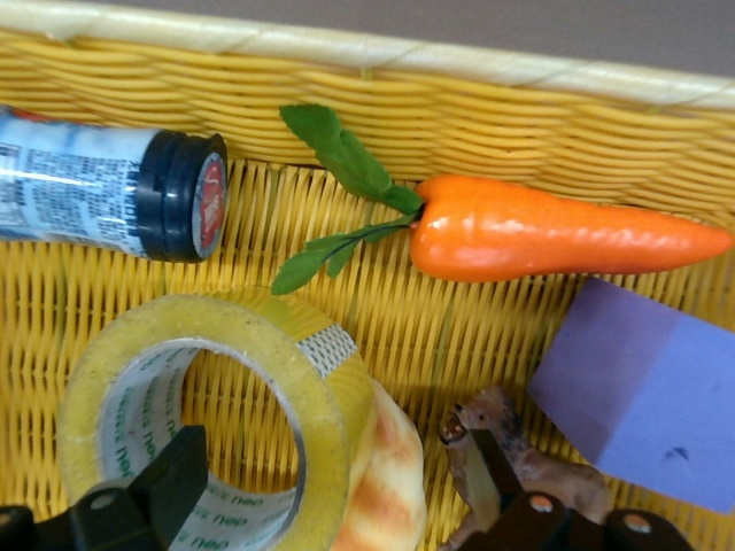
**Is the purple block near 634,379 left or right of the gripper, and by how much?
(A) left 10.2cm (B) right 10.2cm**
B

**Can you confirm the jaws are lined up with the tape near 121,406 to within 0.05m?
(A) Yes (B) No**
B

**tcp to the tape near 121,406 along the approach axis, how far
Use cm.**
0.5cm.

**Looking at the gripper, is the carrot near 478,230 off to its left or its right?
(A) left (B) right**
B

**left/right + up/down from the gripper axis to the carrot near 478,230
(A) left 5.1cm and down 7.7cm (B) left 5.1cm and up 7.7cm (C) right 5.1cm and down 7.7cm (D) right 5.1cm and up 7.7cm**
D

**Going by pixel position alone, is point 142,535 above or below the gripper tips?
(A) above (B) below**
B

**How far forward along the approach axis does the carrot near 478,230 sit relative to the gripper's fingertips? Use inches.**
0.4in.

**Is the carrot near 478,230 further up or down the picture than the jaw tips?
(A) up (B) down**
A

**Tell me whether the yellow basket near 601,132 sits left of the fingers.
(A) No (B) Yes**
A

